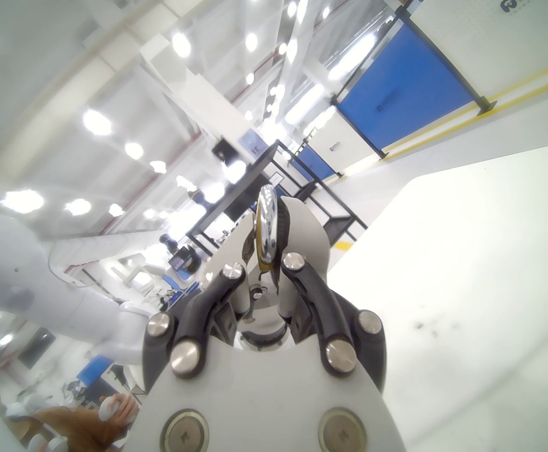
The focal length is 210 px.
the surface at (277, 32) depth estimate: 310.6 centimetres
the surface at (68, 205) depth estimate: 277.4 centimetres
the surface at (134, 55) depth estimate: 166.8 centimetres
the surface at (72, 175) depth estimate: 246.5 centimetres
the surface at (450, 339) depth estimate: 23.3 centimetres
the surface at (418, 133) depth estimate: 245.3 centimetres
